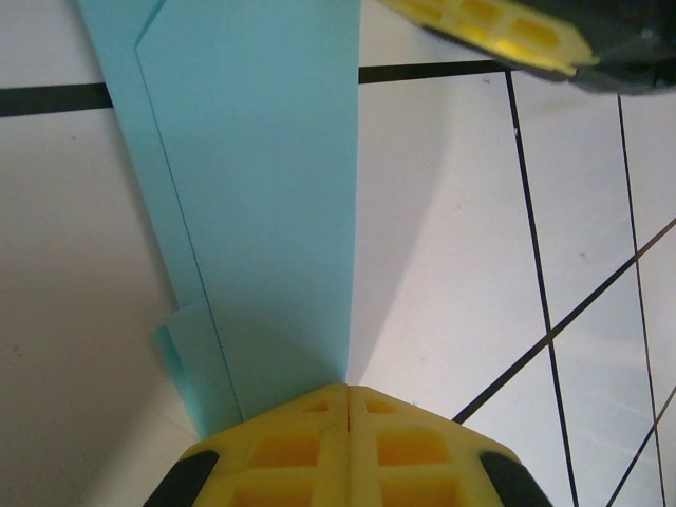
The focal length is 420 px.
In this picture, how far from the camera is the surface at [538, 86]? Measure in mm.
153
distance the surface at [76, 98] and the surface at [603, 334]
Measure in mm.
216
Estimate depth: the surface at [76, 98]. Measure in mm.
65
What is the distance between the surface at [392, 222] and the surface at [289, 235], measured point to point? Measure in mm.
34
How far is the surface at [381, 252] from where the picture was taken? Measure in mm.
105
how far between the surface at [417, 435] and the surface at [538, 86]
Measure in mm.
138
Which is the more distant of the surface at [392, 222] and the surface at [417, 435]?
surface at [392, 222]
camera distance: the surface at [289, 235] less than the surface at [603, 334]? Answer yes or no.
yes
